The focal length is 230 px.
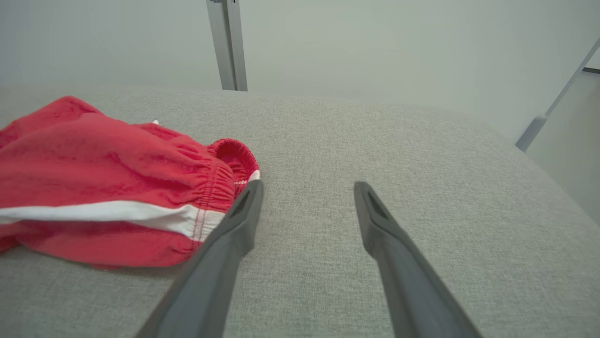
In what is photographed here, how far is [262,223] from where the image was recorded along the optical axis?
0.615 ft

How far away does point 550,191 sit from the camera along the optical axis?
0.248m

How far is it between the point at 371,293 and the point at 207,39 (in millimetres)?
692

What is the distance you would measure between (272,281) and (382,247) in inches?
4.10

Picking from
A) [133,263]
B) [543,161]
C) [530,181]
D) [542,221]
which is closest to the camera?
[133,263]

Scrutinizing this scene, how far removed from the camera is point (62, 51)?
2.088 ft

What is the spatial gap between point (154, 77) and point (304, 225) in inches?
28.82

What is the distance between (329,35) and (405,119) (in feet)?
1.219

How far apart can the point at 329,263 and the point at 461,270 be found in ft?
0.323

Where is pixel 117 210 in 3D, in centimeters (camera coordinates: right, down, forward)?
(-11.2, 2.5, 13.9)

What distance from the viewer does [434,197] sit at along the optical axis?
0.727 ft

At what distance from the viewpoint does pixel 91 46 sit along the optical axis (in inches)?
24.72

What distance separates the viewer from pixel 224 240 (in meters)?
0.076

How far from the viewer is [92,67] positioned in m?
0.665

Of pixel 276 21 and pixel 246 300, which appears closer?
pixel 246 300

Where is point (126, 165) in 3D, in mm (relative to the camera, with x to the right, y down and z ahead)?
(-114, -2, 150)

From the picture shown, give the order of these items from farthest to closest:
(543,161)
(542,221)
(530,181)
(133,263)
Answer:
(543,161)
(530,181)
(542,221)
(133,263)

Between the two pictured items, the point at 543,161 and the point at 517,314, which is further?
the point at 543,161

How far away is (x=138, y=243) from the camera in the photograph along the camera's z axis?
0.144 m

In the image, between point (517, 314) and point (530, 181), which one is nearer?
point (517, 314)

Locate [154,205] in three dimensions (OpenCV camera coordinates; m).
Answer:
(-0.089, 0.023, 0.140)

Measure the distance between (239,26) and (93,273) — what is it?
2.029 ft

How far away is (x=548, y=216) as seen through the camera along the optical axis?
216 mm
